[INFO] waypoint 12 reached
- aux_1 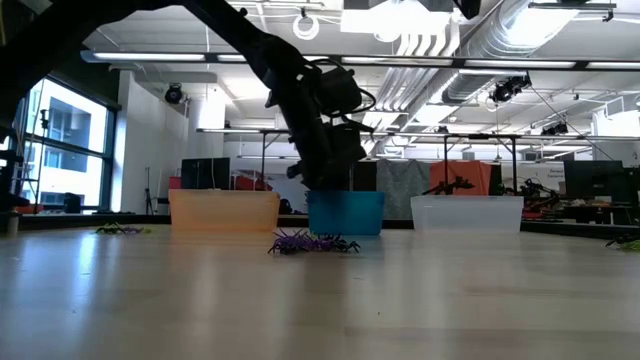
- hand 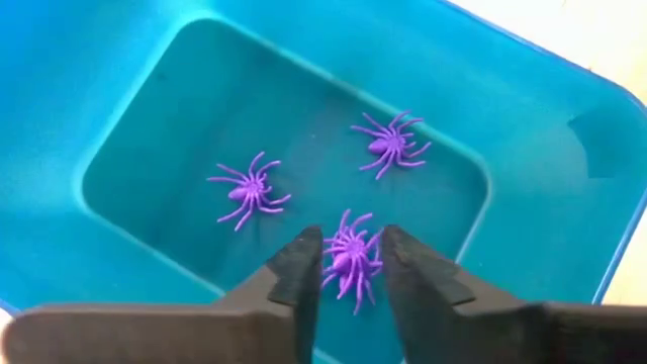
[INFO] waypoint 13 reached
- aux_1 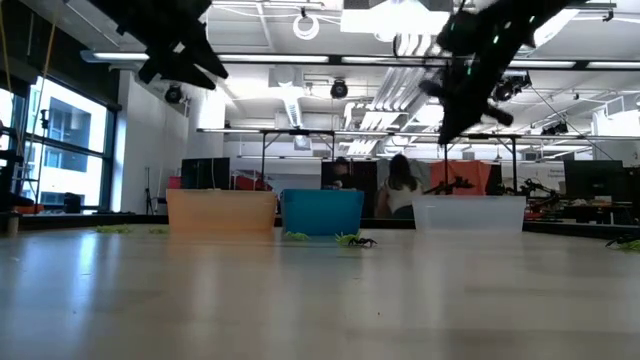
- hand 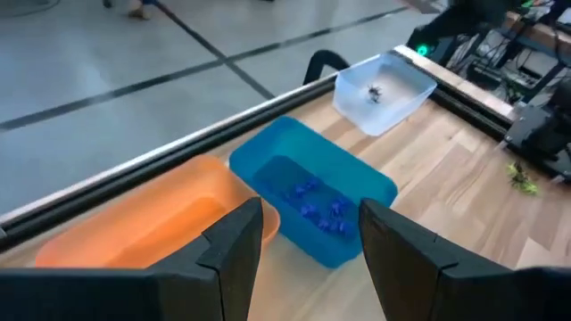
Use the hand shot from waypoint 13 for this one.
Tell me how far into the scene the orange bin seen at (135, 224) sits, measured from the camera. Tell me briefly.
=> Somewhere near 31.1 centimeters.
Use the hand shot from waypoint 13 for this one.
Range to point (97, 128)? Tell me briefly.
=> 150.9 centimeters or so.
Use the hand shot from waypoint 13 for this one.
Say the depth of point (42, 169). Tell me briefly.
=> Somewhere near 129.0 centimeters.
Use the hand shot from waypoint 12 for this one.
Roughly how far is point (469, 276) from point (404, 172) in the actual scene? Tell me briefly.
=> Somewhere around 7.5 centimeters.
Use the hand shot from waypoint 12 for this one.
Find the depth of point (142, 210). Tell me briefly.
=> 14.6 centimeters or so.
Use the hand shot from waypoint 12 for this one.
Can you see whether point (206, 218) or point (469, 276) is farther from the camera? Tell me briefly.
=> Point (206, 218), I'd say.
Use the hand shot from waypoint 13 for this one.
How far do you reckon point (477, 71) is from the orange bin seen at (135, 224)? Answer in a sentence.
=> It comes to 258.5 centimeters.
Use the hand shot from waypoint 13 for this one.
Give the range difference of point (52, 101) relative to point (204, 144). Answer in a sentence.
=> The gap is 116.1 centimeters.
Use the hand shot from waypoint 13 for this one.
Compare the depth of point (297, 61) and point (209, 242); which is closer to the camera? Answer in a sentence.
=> Point (209, 242) is in front.
